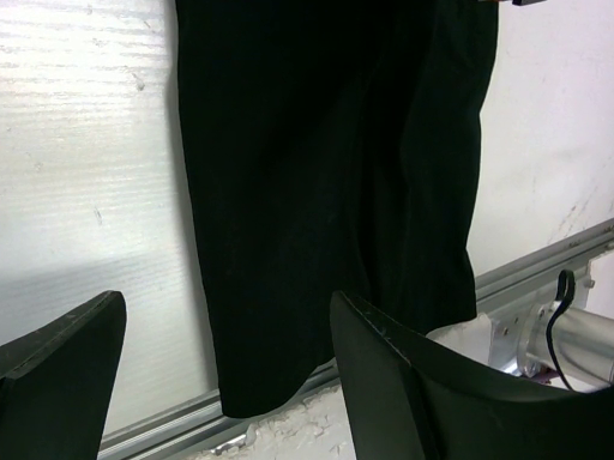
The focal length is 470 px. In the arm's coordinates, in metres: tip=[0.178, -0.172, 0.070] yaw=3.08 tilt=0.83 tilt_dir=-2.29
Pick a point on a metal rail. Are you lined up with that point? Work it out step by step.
Metal rail: at (169, 433)
Going straight down, the gripper lands at: (136, 248)
Gap right in the image ~ 0.012 m
Gap up in the image ~ -0.104 m
Image right, in the arm's axes = (cos(yaw), sin(yaw)) = (cos(3.08), sin(3.08)) = (-0.998, 0.062)
Image up, in the arm's axes = (-sin(yaw), cos(yaw)) = (-0.062, -0.998)
Move = gap right * image right + gap up * image up = 0.012 * (-0.998, 0.062) + (-0.104) * (-0.062, -0.998) = (-0.006, 0.105) m
Goal = tip + move = (0.178, -0.172) + (-0.006, 0.105) = (0.172, -0.067) m
Length of the move = sqrt((-0.006)**2 + 0.105**2) = 0.105 m
Lined up (within 0.02 m)? 0.105 >= 0.02, so no
